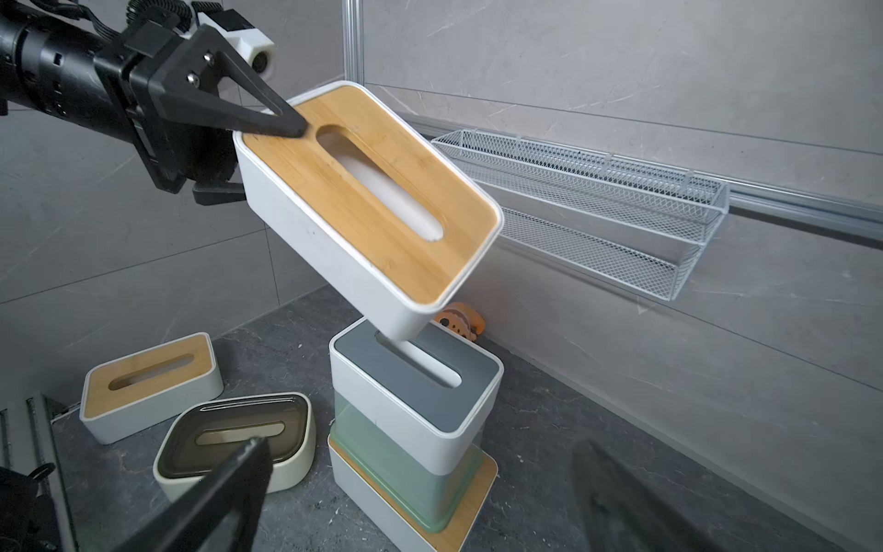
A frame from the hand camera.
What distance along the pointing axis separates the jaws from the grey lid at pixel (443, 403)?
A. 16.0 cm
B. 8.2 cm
A
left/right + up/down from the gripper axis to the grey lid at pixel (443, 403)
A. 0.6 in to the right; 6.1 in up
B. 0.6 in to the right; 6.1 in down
B
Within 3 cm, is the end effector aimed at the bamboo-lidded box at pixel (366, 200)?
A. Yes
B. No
B
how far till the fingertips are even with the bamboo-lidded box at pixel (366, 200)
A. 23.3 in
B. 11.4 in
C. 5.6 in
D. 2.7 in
C
